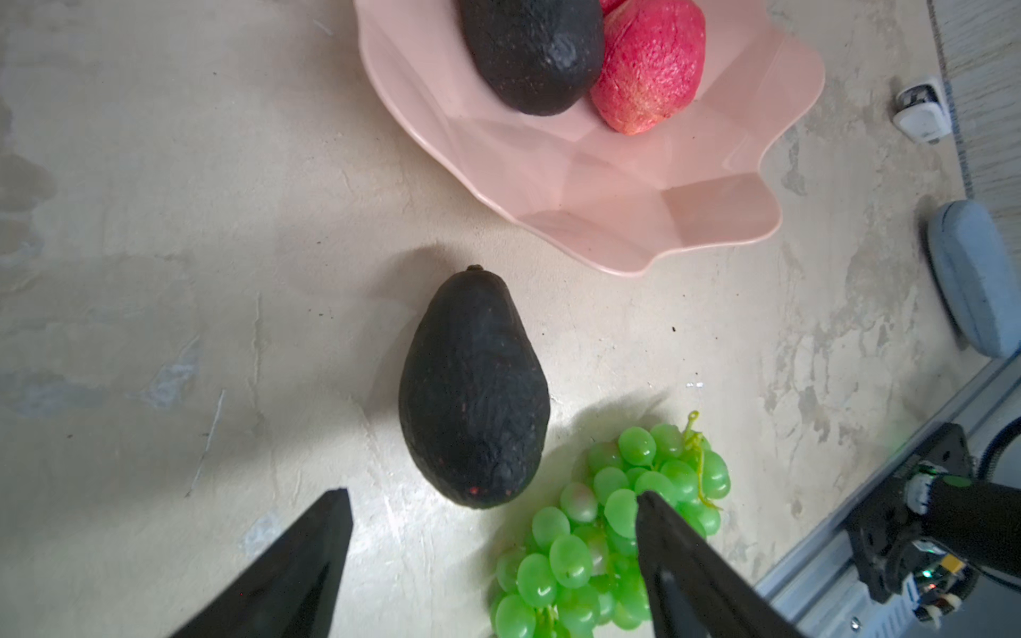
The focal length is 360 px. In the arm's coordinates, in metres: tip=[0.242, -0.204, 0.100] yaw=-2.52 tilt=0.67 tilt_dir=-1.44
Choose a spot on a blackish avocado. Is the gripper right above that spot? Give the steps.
Blackish avocado: pixel (473, 397)
Going straight down, the gripper lands at: (452, 472)
Offset right in the picture ≈ 0.007 m
Offset up in the picture ≈ 0.025 m
Picture right, in the arm's axes = (cos(yaw), sin(yaw)) = (cos(-2.52), sin(-2.52)) = (-0.813, -0.582)
Picture up, in the arm's axes = (-sin(yaw), cos(yaw)) = (0.582, -0.813)
Move = offset right × picture right + offset up × picture up = 0.007 × (-0.813, -0.582) + 0.025 × (0.582, -0.813) = (0.009, -0.024) m
Goal = tip + move = (0.242, -0.204) + (0.009, -0.024) = (0.251, -0.228) m
Distance to move = √(0.009² + (-0.024)²) = 0.026 m
Lined up (within 0.02 m)? 0.026 ≥ 0.02, so no
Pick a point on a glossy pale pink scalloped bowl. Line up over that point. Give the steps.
Glossy pale pink scalloped bowl: pixel (625, 200)
Going straight down, the gripper lands at: (452, 472)
Offset right in the picture ≈ 0.099 m
Offset up in the picture ≈ 0.115 m
Picture right, in the arm's axes = (cos(yaw), sin(yaw)) = (cos(-2.52), sin(-2.52)) = (-0.813, -0.582)
Picture up, in the arm's axes = (-sin(yaw), cos(yaw)) = (0.582, -0.813)
Move = offset right × picture right + offset up × picture up = 0.099 × (-0.813, -0.582) + 0.115 × (0.582, -0.813) = (-0.014, -0.151) m
Goal = tip + move = (0.242, -0.204) + (-0.014, -0.151) = (0.228, -0.355) m
Distance to move = √((-0.014)² + (-0.151)²) = 0.152 m
Lined up before moving (within 0.02 m)? 0.152 ≥ 0.02, so no
